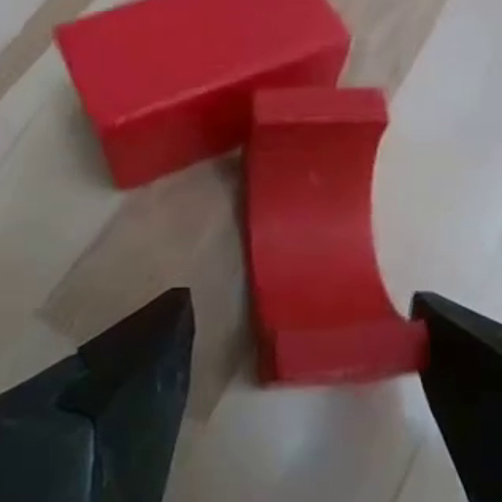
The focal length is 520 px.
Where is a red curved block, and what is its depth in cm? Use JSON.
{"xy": [318, 229], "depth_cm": 12.1}
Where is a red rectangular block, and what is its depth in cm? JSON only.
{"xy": [197, 64], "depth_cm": 11.2}
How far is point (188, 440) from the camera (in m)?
0.11
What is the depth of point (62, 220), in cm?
12.9
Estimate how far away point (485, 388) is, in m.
0.08
